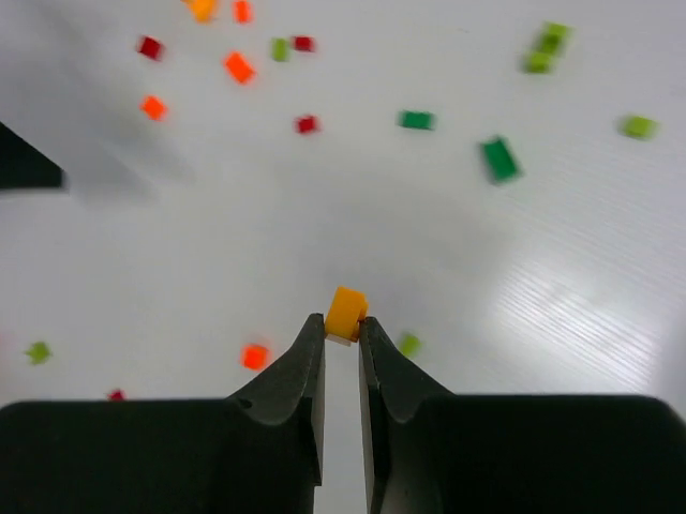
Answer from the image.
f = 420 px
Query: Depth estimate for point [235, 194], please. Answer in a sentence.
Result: Its depth is about 357 mm.
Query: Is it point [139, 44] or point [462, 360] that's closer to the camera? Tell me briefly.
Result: point [462, 360]
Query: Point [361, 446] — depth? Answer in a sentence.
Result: The camera is 321 mm from point [361, 446].
